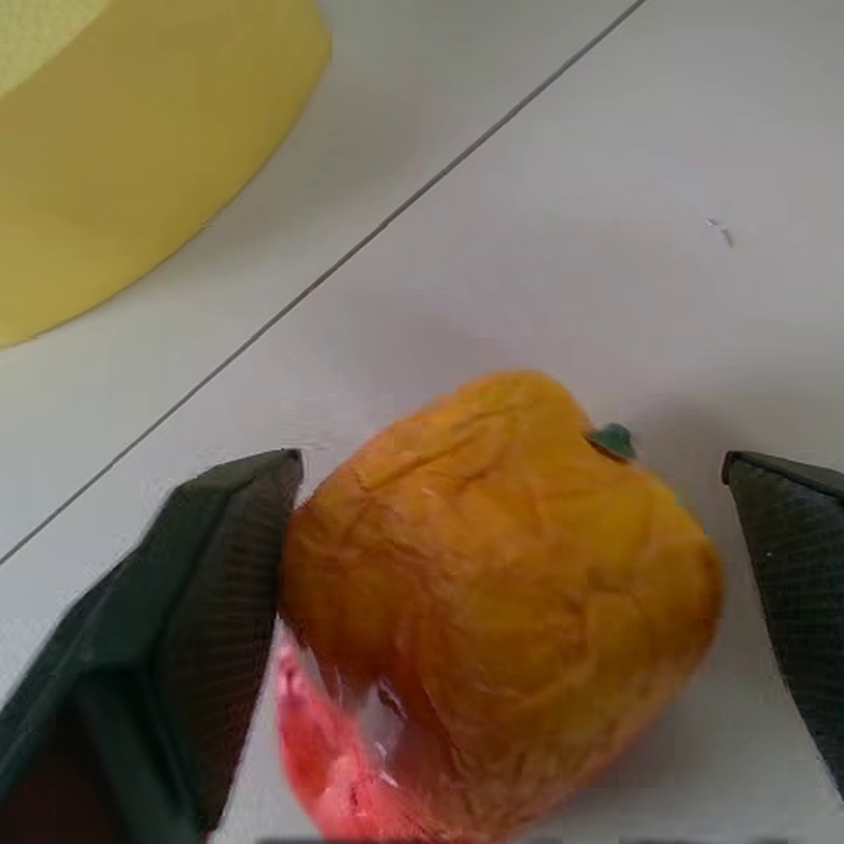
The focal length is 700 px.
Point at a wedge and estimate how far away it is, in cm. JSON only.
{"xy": [65, 159], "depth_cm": 14.3}
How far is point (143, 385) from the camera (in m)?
0.153
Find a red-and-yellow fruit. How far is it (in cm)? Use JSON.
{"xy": [493, 598], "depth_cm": 6.9}
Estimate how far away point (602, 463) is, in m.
0.083
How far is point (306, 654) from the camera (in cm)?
8.1
